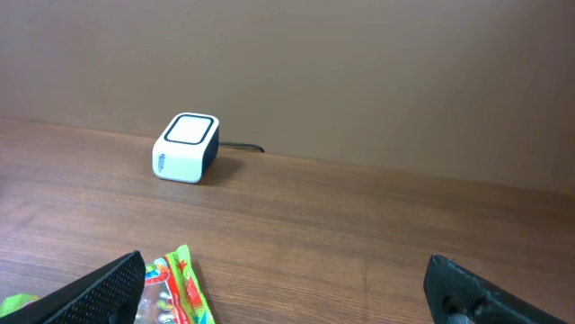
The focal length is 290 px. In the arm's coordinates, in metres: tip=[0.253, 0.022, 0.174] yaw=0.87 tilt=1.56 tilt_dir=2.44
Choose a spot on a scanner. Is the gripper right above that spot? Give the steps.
Scanner: at (186, 148)
Going straight down, the gripper lands: below the picture
Error right in the picture ~ -0.158 m
Error up in the picture ~ 0.378 m
Picture right, in the arm's axes = (cos(yaw), sin(yaw)) = (cos(0.87), sin(0.87)) = (0.645, 0.764)
Picture up, in the arm's axes = (-sin(yaw), cos(yaw)) = (-0.764, 0.645)
Move = error right * picture right + error up * picture up = -0.158 * (0.645, 0.764) + 0.378 * (-0.764, 0.645) = (-0.391, 0.123) m
Target = tip + move = (0.253, 0.022) + (-0.391, 0.123) = (-0.138, 0.145) m
Length of the move = sqrt((-0.391)**2 + 0.123**2) = 0.410 m
Lined up (within 0.02 m)? 0.410 >= 0.02, so no
